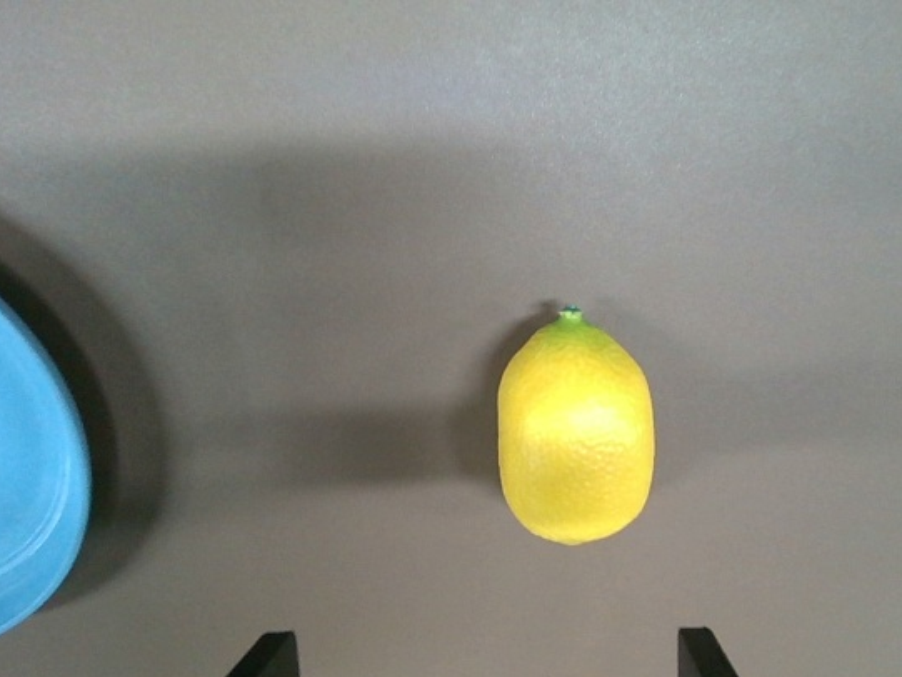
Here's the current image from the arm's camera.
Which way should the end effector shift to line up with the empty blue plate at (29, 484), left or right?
Left.
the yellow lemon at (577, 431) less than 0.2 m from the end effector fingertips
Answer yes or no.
Yes.
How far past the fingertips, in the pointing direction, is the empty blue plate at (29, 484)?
98 mm.
